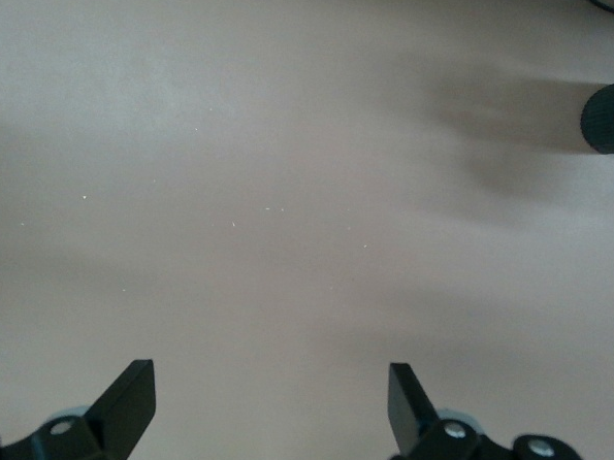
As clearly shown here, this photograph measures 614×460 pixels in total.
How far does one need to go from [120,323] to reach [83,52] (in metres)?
0.392

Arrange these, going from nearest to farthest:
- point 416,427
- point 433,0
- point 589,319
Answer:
point 416,427 < point 433,0 < point 589,319

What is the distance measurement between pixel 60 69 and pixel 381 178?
0.473m

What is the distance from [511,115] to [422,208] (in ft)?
0.581

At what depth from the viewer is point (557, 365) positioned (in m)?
0.608

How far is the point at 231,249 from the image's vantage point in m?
0.581

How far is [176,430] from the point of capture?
0.623m

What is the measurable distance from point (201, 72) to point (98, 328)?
0.408 m

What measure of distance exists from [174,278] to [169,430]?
0.247m

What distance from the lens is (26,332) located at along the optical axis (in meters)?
0.599

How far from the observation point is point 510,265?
1.920ft

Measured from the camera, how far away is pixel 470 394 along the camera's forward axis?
61.4 centimetres

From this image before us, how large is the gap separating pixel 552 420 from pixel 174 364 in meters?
0.590

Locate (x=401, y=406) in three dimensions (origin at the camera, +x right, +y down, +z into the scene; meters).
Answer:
(0.031, 0.057, 0.130)

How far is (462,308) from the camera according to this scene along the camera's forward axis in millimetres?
595

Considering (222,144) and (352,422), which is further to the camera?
(352,422)

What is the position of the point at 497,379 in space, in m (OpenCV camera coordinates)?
(0.292, 0.228, 0.611)

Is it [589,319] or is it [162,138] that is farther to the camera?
[589,319]

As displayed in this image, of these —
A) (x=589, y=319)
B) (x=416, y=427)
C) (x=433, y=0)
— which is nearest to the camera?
(x=416, y=427)

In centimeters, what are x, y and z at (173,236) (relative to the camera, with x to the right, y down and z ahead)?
(-19.4, 1.0, 57.8)

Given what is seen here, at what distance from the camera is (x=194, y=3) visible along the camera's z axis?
1.745 ft

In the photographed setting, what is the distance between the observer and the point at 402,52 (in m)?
0.542

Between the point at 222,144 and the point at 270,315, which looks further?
the point at 270,315
